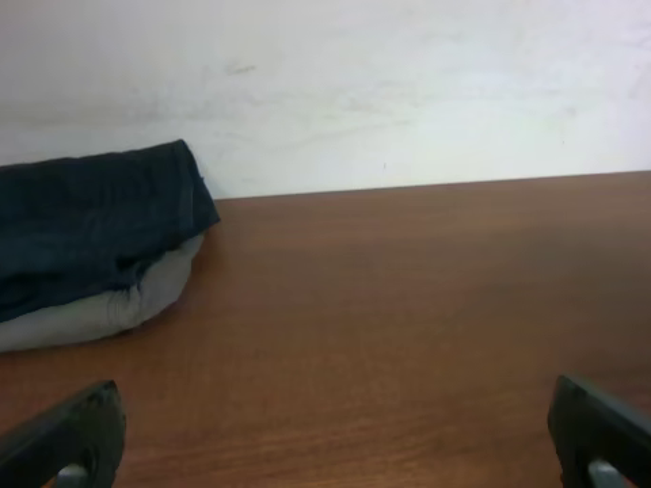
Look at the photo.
In the left-right direction, how far is the navy cloth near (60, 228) from the fingers, in cm?
27.1 cm left
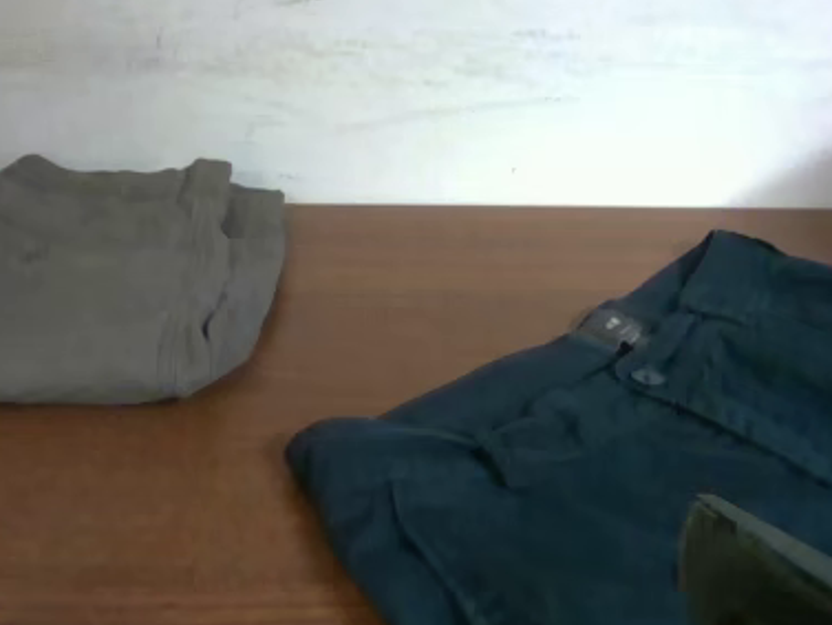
In the left-right direction, how far is the dark navy garment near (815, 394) from the fingers, in cm?
25.9 cm right
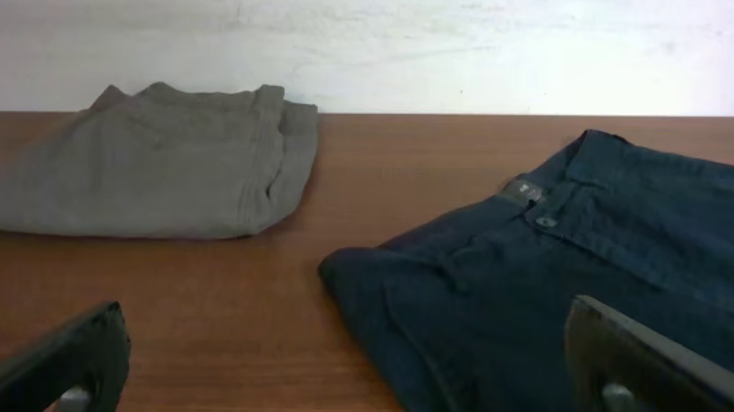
In the left-right direction, how far is the dark navy garment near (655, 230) from the fingers, in cm?
26.3 cm right
